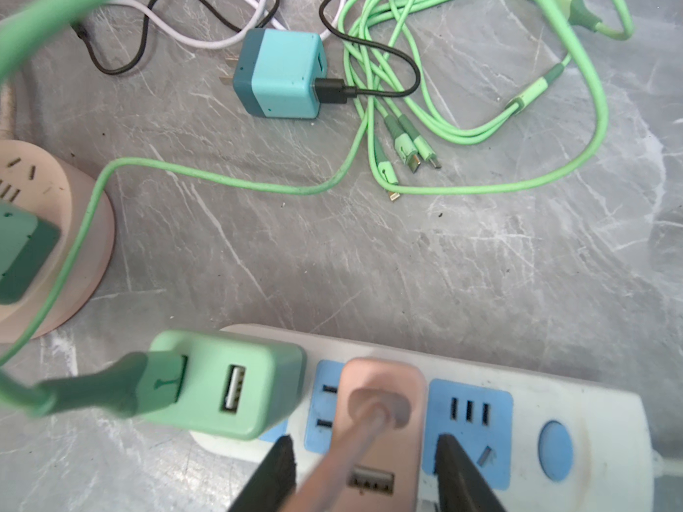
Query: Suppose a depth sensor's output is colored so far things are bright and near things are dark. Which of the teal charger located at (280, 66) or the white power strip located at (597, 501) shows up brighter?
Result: the teal charger
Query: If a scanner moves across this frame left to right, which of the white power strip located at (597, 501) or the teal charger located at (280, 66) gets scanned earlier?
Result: the teal charger
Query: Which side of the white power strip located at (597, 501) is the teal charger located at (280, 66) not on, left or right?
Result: right
